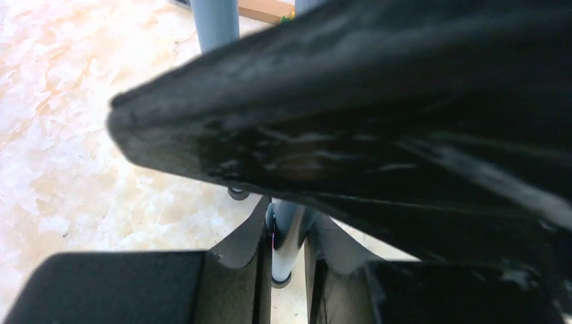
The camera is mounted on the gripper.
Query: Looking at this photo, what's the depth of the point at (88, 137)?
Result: About 0.283 m.
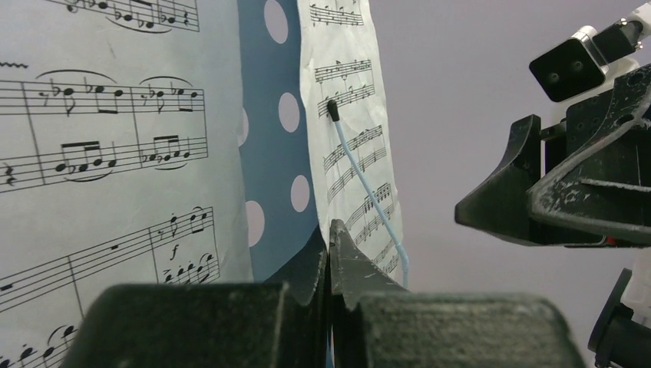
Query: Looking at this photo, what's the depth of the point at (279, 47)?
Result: About 0.158 m.
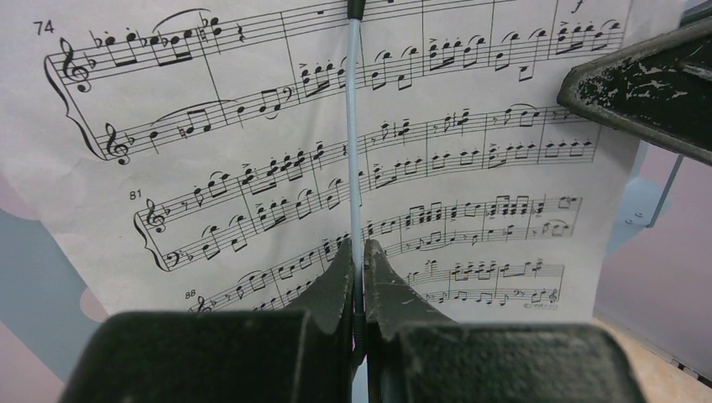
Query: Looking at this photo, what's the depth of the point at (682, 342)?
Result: About 0.694 m.
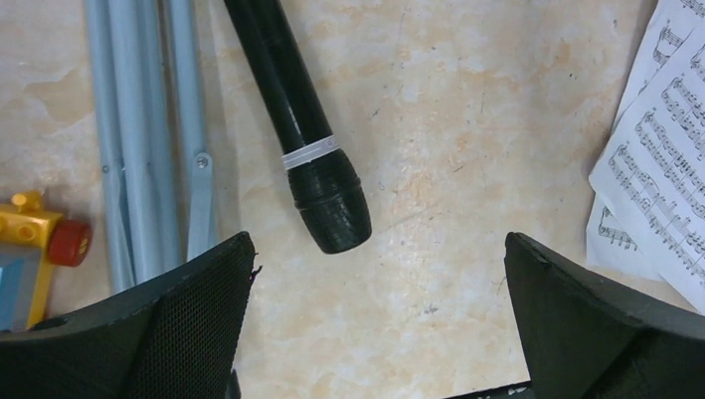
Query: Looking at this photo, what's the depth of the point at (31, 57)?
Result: About 0.257 m.
